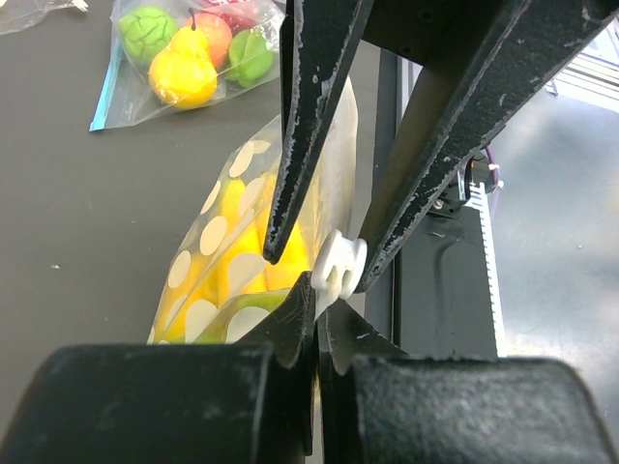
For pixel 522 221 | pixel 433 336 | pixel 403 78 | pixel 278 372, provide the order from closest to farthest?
pixel 278 372 → pixel 433 336 → pixel 522 221 → pixel 403 78

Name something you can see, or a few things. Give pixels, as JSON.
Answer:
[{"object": "bag", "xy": [218, 262]}]

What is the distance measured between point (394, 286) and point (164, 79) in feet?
1.13

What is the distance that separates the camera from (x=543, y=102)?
2.214 feet

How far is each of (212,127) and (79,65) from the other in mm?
176

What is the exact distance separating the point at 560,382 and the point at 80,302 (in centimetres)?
38.4

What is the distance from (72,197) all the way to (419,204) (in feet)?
1.30

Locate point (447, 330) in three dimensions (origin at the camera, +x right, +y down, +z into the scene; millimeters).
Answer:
(145, 106, 411)

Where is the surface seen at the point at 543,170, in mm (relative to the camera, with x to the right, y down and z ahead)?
(357, -97, 585)

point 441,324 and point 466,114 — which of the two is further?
point 441,324

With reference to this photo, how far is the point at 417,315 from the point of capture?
412 mm

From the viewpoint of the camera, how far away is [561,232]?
20.84 inches

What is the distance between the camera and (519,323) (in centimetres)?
44.1

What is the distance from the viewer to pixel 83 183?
0.39 metres

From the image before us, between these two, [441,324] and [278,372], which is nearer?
[278,372]

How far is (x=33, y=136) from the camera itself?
1.300 ft

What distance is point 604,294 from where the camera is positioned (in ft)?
1.62

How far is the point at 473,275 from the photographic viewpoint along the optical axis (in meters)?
0.45
